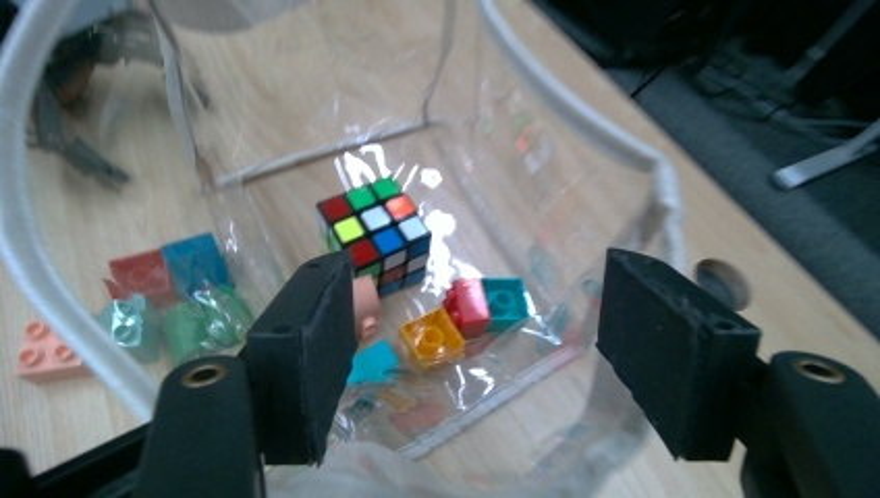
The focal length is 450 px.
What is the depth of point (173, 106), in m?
0.263
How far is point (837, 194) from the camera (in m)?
1.463
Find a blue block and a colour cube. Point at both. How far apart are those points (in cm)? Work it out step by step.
Blue block: at (194, 258), depth ≈ 28.3 cm
Colour cube: at (374, 225), depth ≈ 28.3 cm
Offset across the image ≈ 11.6 cm
Depth offset = 28.3 - 28.3 = 0.0 cm
Straight-line distance = √(offset across the image² + depth offset²) = √(11.6² + 0.0²) = 11.6 cm
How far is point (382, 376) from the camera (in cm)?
26.3
